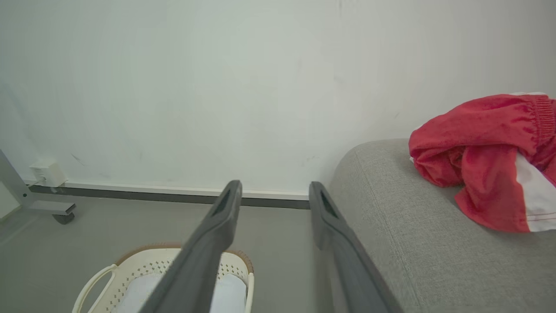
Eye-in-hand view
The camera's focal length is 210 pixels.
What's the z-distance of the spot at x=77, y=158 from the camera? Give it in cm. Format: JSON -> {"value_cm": 75.3}
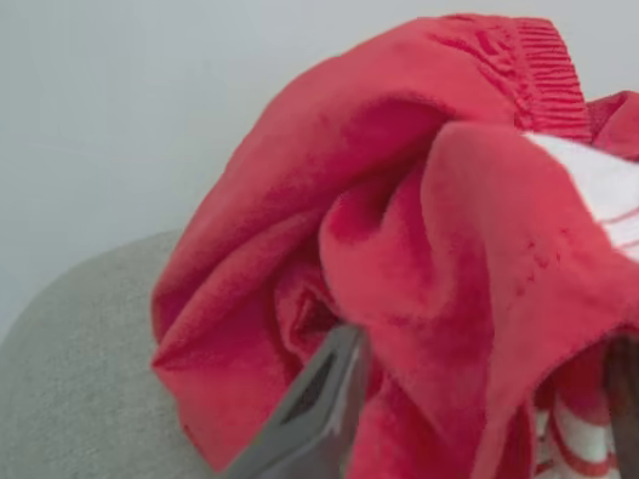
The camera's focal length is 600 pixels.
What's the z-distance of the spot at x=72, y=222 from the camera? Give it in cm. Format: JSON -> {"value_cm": 47.5}
